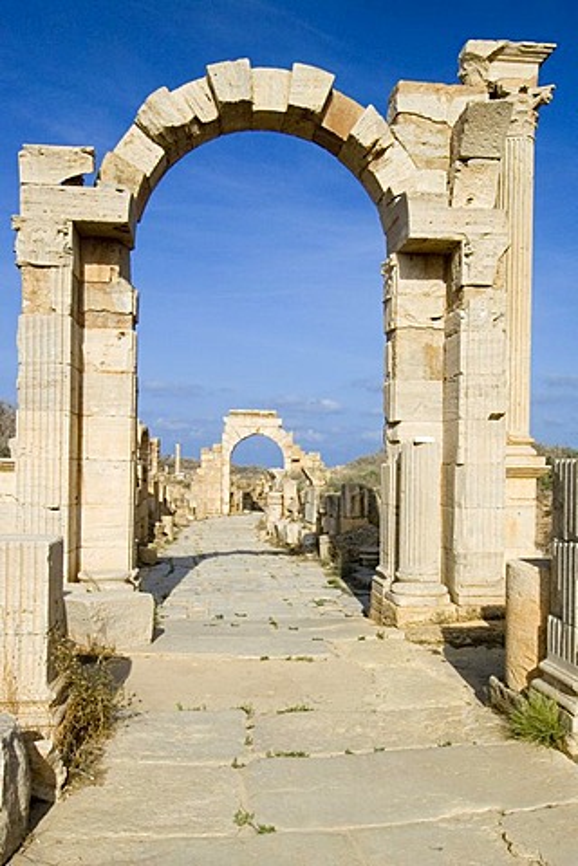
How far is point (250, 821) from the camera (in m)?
3.69
